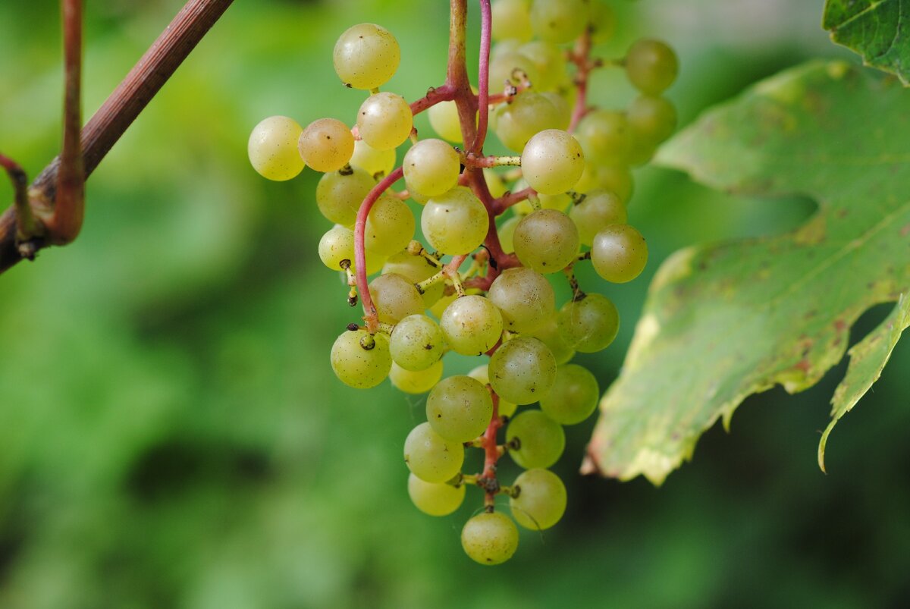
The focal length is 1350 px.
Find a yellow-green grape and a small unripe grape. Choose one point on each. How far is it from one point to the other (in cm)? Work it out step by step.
Yellow-green grape: at (455, 221), depth ≈ 26.1 cm
Small unripe grape: at (365, 57), depth ≈ 26.8 cm
Offset across the image ≈ 3.7 cm
Depth offset = 26.8 - 26.1 = 0.7 cm
Straight-line distance = sqrt(offset across the image^2 + depth offset^2) = sqrt(3.7^2 + 0.7^2) = 3.8 cm
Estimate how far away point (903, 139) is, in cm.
33.6
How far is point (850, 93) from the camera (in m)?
0.36
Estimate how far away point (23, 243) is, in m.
0.24
